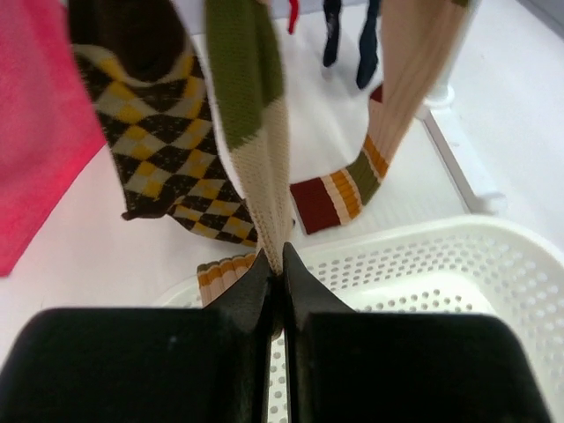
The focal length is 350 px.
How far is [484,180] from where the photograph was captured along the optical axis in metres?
0.388

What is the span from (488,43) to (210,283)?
580mm

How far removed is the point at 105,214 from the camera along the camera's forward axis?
406 millimetres

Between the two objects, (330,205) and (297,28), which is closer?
(330,205)

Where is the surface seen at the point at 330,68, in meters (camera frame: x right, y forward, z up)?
(0.072, 0.529, 0.223)

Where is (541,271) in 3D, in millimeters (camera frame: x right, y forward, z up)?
(210, 278, -47)

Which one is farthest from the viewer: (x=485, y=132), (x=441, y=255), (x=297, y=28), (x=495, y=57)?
(x=297, y=28)

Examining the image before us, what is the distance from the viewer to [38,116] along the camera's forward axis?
384 millimetres

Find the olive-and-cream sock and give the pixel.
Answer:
(263, 158)

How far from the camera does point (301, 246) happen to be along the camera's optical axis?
37.5 centimetres

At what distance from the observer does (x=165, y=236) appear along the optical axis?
0.388 m

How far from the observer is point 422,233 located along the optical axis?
0.940 feet

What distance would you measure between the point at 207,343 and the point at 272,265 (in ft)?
0.267

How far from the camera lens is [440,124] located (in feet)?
1.422

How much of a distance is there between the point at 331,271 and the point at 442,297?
0.122 m

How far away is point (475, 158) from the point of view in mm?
406

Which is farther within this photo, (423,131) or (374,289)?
(423,131)

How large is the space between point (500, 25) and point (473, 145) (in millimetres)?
292
